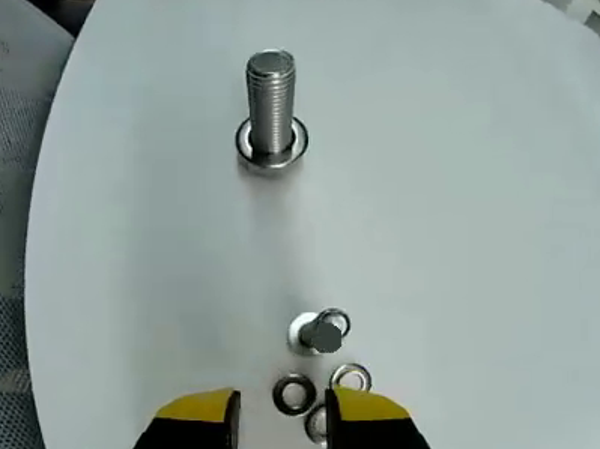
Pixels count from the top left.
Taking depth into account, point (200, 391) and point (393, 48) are 28 cm apart.
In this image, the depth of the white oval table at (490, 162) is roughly 19 cm.
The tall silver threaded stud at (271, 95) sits 12 cm from the camera.
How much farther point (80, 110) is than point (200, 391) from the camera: 6 cm.
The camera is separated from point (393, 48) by 23 cm.
